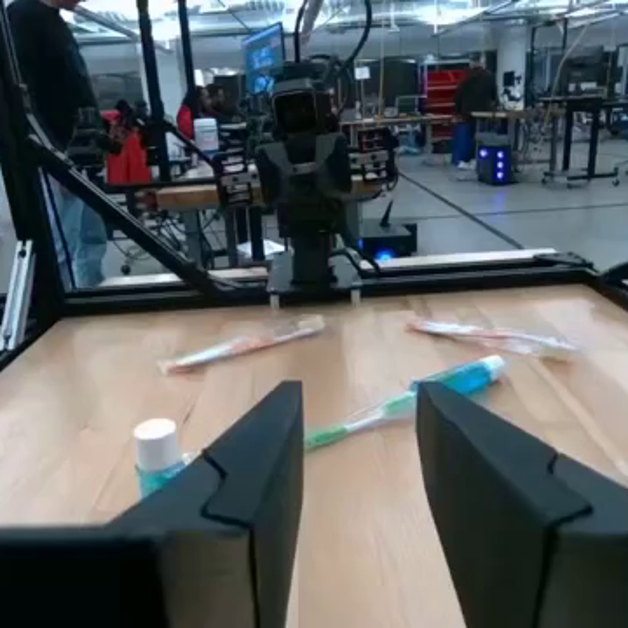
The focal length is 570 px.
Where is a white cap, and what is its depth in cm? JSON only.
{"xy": [154, 433], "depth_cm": 29.9}
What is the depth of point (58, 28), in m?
2.04
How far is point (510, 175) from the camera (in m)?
6.06
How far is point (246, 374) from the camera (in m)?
0.57
